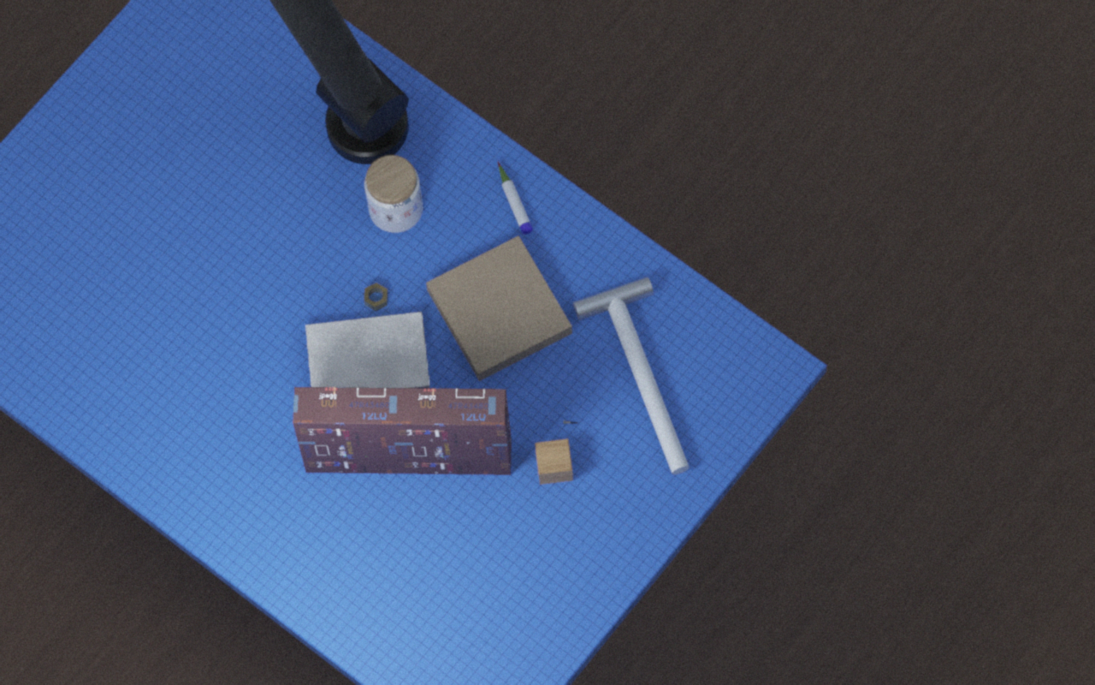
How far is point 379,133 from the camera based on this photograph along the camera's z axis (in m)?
5.391

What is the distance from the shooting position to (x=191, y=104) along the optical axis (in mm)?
5505

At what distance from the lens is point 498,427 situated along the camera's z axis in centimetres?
511.0

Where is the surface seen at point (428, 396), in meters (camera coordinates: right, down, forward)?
(-0.159, 0.072, 5.118)

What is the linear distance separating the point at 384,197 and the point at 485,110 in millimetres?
888

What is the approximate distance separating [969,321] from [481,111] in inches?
33.58

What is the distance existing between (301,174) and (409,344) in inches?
12.41

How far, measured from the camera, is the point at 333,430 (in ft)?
16.840

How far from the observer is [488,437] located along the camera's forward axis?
5.148 metres

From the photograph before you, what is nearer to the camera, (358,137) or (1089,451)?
(358,137)

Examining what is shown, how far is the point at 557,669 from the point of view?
5.186 m

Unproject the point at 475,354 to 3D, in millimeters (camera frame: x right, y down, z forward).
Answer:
(-100, 17, 5321)

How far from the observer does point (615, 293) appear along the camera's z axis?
5.352m

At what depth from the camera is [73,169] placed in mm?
5473

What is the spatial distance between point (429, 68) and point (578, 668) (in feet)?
4.504

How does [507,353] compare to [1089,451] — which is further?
[1089,451]
